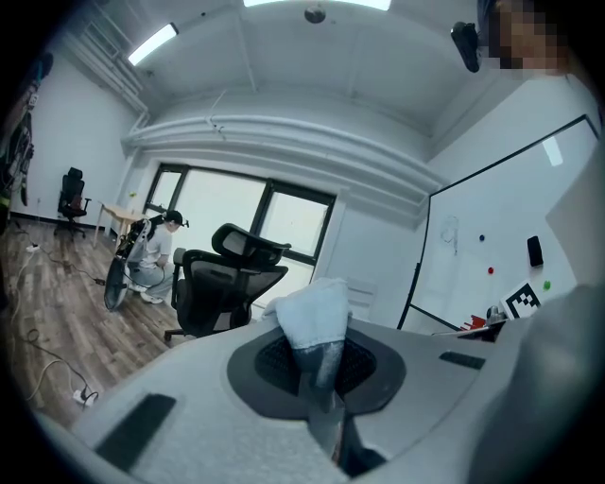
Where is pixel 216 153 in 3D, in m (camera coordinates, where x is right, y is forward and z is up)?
(-1.271, 1.631, 1.246)

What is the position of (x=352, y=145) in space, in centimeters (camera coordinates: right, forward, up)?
(40.1, 108.1, 84.8)

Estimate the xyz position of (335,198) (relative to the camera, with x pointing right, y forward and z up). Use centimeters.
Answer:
(37.0, 176.9, 56.2)

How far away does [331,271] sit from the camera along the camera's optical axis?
1.48 meters

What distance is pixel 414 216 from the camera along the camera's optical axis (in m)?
1.48

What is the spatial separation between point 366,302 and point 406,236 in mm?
888

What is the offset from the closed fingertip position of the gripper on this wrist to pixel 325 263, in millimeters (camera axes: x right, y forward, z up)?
(194, 1355, -170)

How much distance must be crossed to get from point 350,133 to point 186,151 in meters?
2.44

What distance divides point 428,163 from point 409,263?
1.32m

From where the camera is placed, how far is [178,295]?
0.73 m

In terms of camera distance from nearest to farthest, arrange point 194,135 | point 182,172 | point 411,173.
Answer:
point 411,173 → point 194,135 → point 182,172

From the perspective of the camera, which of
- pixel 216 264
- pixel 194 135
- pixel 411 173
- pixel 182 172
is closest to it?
pixel 216 264

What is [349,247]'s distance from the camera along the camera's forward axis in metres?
1.49

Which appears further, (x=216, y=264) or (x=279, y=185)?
(x=279, y=185)

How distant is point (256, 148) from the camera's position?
157.9 cm

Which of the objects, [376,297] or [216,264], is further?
[376,297]

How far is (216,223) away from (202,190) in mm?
674

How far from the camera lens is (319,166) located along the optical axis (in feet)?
5.09

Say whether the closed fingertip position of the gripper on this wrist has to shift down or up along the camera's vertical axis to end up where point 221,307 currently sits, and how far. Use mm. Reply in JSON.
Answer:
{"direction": "down", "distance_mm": 300}

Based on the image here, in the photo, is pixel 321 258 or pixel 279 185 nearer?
pixel 321 258

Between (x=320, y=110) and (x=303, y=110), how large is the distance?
22.2cm

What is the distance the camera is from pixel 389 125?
144.4cm

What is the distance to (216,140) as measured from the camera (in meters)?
1.47

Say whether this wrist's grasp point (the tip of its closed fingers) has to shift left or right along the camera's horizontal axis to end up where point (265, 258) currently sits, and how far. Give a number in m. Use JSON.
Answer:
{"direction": "left", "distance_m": 0.170}

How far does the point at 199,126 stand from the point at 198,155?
1.844ft

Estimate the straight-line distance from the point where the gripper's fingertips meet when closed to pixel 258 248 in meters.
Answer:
0.47

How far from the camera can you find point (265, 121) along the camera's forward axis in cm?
105.2
